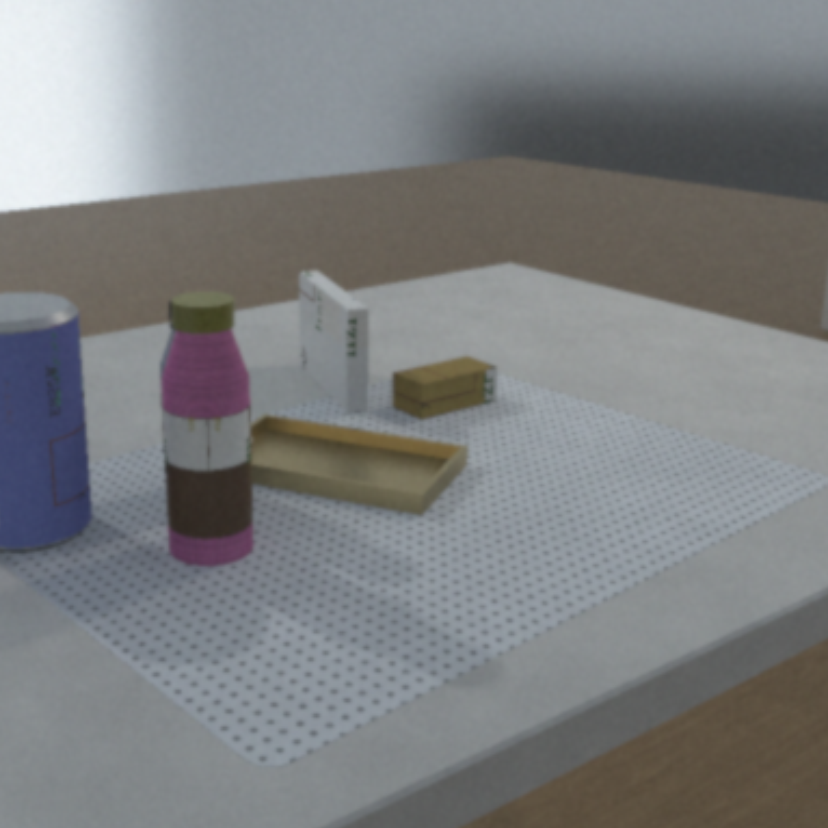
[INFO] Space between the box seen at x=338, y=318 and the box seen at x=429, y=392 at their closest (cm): 2 cm
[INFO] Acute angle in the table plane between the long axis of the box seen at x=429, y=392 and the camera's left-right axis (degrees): 39°
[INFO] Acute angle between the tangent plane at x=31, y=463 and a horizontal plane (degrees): 90°
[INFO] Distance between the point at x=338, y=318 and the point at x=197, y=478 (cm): 25 cm
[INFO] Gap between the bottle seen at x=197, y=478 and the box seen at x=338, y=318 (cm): 19 cm
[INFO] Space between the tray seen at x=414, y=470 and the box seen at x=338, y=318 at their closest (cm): 5 cm
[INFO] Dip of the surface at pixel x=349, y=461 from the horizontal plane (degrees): 0°
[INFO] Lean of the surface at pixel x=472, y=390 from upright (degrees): 0°
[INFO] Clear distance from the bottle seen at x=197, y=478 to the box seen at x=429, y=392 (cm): 20 cm
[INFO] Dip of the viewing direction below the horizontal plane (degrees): 20°
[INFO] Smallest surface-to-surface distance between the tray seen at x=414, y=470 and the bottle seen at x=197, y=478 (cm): 6 cm
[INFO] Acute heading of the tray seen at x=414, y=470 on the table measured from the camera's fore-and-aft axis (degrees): 70°
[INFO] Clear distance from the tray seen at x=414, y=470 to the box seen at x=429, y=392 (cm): 6 cm
